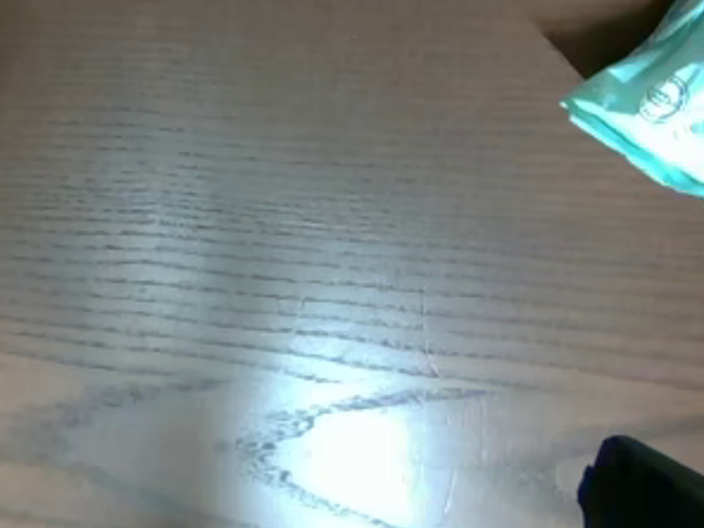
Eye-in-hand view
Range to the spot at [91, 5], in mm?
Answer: 246
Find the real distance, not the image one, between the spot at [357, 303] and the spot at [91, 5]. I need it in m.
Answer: 0.144
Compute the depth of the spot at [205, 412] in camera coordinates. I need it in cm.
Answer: 31.1
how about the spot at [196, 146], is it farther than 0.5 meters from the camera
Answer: no
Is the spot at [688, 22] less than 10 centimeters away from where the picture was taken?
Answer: no
